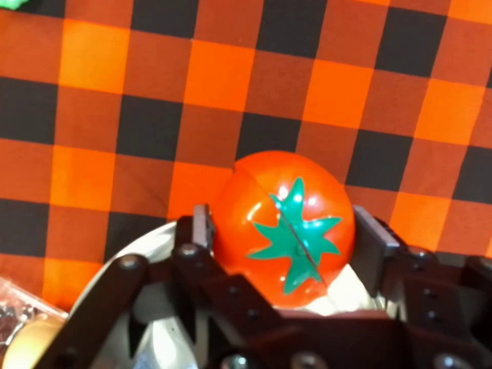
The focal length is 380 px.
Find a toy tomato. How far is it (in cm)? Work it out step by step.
Position in the image: (281, 209)
Edges: (225, 185), (341, 267)
Apparent size = sqrt((341 - 225)^2 + (267 - 185)^2) = 142 px
Physical size ≈ 5.6 cm
Depth = focal length * physical size / apparent size = 380 * 5.6 / 142 = 15.0 cm
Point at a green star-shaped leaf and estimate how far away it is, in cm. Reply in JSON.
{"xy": [297, 239], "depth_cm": 14.2}
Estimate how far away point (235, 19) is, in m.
0.246
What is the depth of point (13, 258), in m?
0.268
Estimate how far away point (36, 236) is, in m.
0.266
